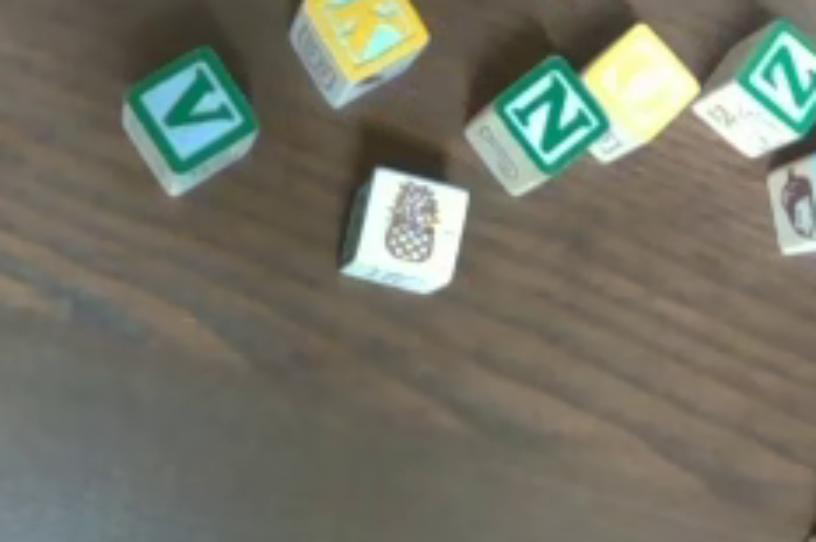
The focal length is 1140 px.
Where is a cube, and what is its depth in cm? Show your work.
Pixel: (187, 113)
Edges: (137, 153), (241, 88)
Size in pixels = √((241 - 137)² + (153 - 88)²) = 123 px
Physical size ≈ 3.7 cm
Distance = focal length × physical size / size in pixels = 1140 × 3.7 / 123 = 34.3 cm
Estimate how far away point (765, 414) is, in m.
0.391
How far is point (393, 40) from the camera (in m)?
0.349
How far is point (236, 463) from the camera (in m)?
0.358
